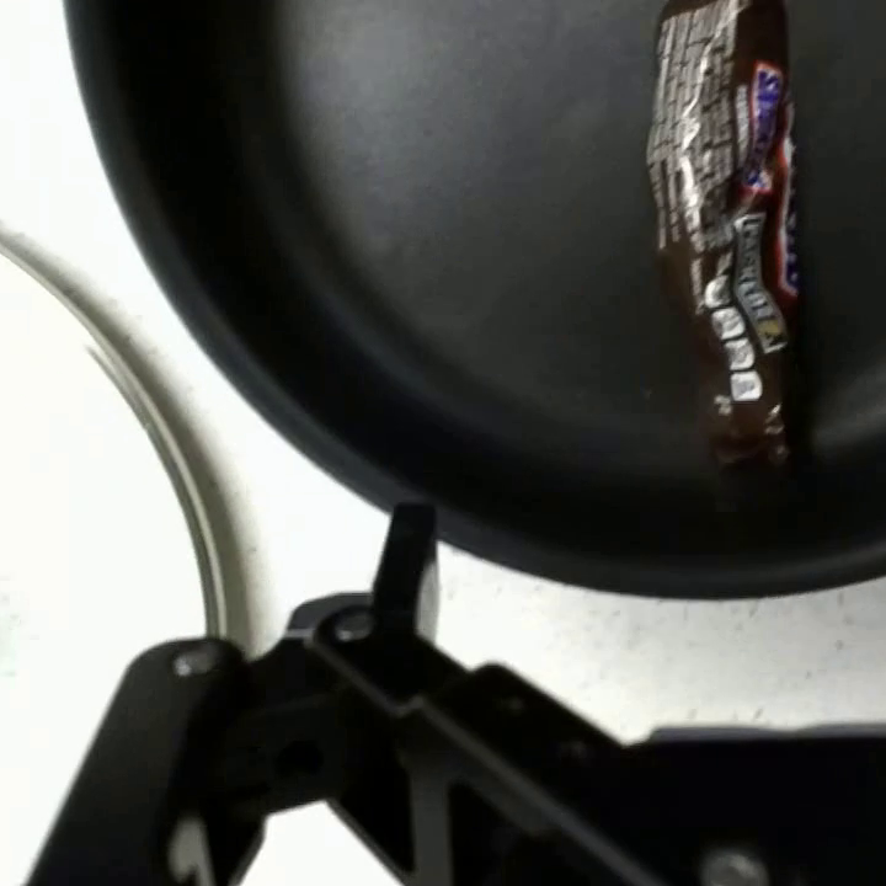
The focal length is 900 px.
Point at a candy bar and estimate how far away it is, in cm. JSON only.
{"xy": [727, 235], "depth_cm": 22.4}
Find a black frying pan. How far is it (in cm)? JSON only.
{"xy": [454, 174], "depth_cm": 25.2}
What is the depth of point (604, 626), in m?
0.288
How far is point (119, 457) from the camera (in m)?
0.294
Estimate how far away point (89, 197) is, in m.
0.275
